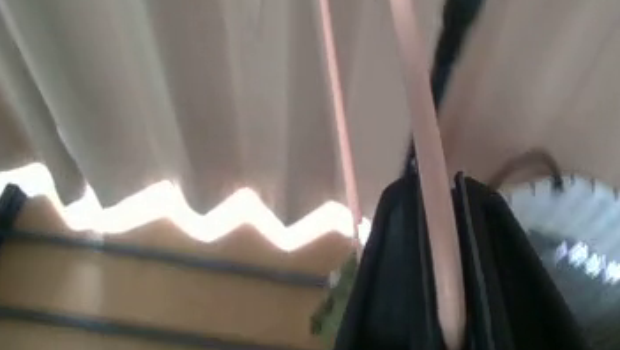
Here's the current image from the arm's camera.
> Tell me how much more distant the spot at pixel (209,243) is than the spot at pixel (278,39). Measure in mm.
364
> Identify whichever of the spot at pixel (265,191) and the spot at pixel (513,66) lies farther from the camera.
spot at pixel (265,191)
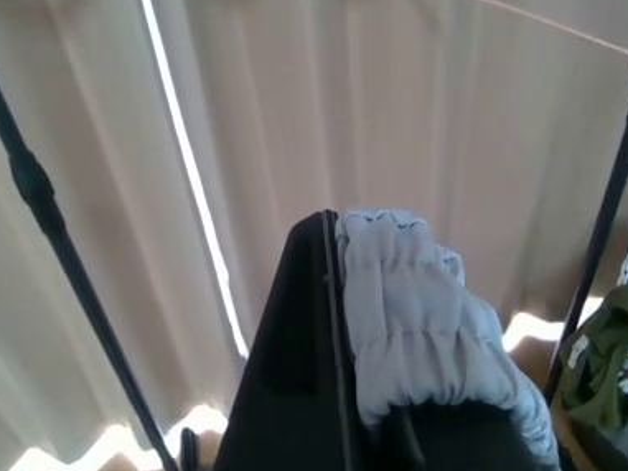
> Tell me how much more distant the spot at pixel (98,437) is than the spot at pixel (48,23). Measure in mm.
523
> Identify whichever of the spot at pixel (160,55) and the spot at pixel (520,237) lies farther from the camera.
spot at pixel (520,237)
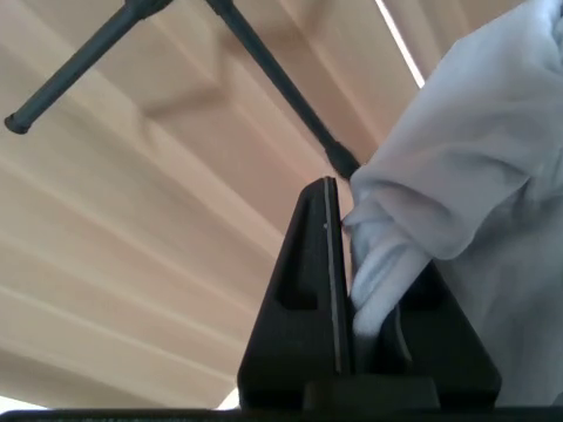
> Tell me how much more distant the spot at pixel (0,359) is than the spot at pixel (5,263). Measure in mm.
147
> Identify whichever of the spot at pixel (19,360) and the spot at pixel (262,65) lies farther from the camera.
spot at pixel (19,360)
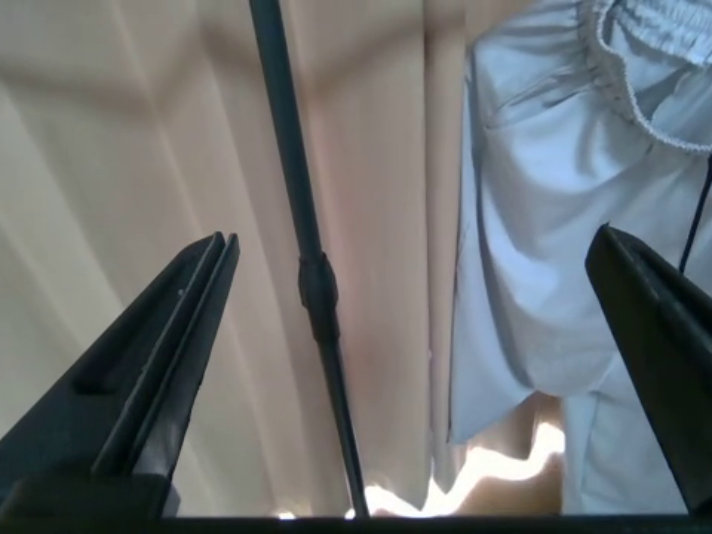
> Tell me how much more distant the spot at pixel (420,292) is than the spot at pixel (334,103). Measure in mm.
155
> Identify whichever of the spot at pixel (420,335) and the spot at pixel (232,175) lies farther from the camera.
spot at pixel (420,335)
